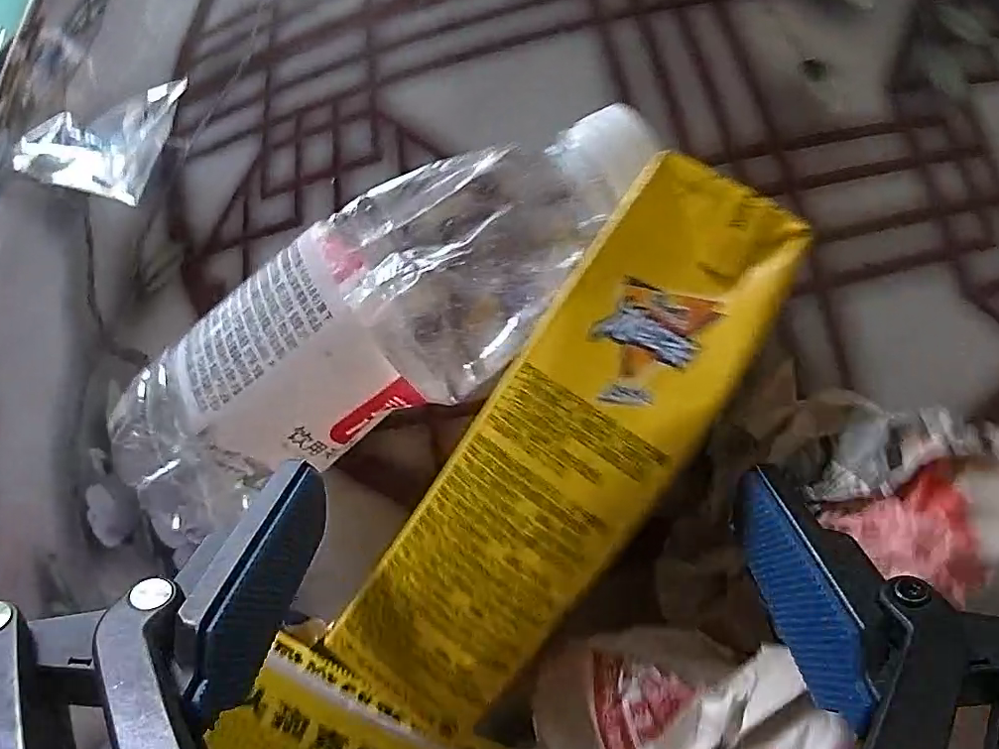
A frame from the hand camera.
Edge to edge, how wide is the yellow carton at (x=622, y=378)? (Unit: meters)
0.037 meters

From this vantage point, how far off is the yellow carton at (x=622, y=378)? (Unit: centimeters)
11.4 centimeters

